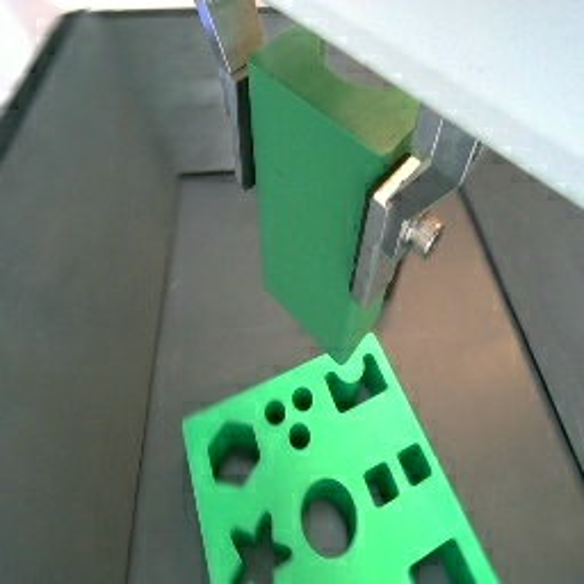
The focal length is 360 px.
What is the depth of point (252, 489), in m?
0.339
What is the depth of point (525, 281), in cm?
50.1
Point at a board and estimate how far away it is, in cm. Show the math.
Location: (279, 484)
Opposite edges: (206, 562), (434, 457)
Span in the image = sqrt((434 - 206)**2 + (562 - 457)**2) = 251 px
Physical span ~ 23.0 cm
Distance from the camera = focal length * physical span / span in the image = 360 * 23.0 / 251 = 33.0 cm
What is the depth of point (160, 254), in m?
0.523
